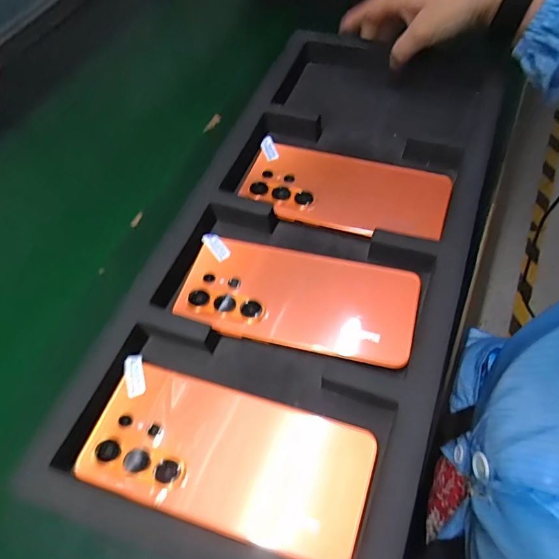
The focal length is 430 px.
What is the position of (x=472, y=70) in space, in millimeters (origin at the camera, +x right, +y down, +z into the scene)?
(185, -198, 423)

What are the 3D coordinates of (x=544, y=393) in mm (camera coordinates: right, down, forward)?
(172, 74, 262)

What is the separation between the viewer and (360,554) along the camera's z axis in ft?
0.703

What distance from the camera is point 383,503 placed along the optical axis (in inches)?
9.03

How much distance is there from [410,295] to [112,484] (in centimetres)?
22.8

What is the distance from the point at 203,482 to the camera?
0.243 m

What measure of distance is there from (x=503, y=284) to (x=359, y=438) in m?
1.141

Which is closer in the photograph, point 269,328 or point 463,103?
point 269,328

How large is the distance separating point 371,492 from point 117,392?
0.564ft

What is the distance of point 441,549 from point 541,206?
4.535ft

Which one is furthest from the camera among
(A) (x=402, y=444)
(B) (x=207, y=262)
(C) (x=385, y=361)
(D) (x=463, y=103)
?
(D) (x=463, y=103)

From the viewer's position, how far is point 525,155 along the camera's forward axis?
1482 millimetres

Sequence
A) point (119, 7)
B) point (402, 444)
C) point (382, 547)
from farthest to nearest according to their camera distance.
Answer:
1. point (119, 7)
2. point (402, 444)
3. point (382, 547)

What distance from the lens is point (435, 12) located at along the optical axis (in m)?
0.390

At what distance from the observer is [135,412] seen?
27.1 cm

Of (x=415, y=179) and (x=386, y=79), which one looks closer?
(x=415, y=179)

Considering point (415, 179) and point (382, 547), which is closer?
point (382, 547)

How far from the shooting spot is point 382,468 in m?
0.239

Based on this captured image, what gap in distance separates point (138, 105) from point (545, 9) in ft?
4.085

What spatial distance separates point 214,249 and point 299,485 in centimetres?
18.8

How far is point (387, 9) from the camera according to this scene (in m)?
0.414

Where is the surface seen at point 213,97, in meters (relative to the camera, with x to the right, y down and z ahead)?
(-0.183, -0.508, 1.289)

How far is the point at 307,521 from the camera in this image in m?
0.225
